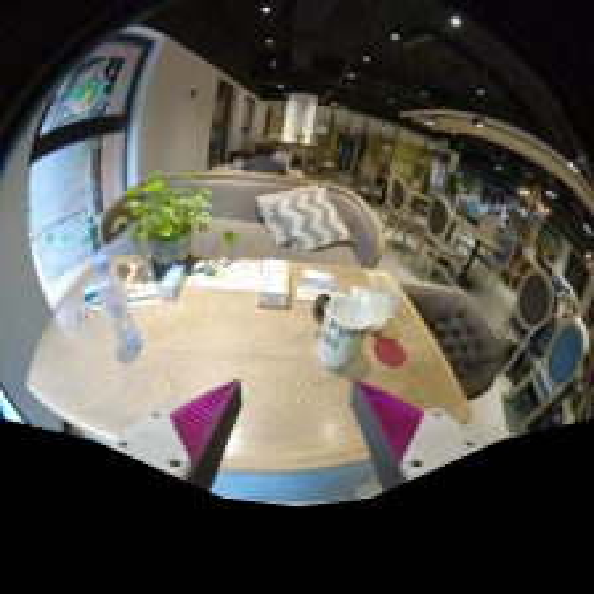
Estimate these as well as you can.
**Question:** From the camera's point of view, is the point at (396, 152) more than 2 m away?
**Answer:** yes

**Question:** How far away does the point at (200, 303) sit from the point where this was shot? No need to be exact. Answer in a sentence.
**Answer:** I'd say 0.6 m.

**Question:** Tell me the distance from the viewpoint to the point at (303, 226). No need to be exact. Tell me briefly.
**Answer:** Approximately 1.3 m.

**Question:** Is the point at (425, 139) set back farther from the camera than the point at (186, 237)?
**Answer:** yes

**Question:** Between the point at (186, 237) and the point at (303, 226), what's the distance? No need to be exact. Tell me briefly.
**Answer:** Looks like 0.8 m.

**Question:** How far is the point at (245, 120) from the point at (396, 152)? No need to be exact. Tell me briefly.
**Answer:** ~4.1 m

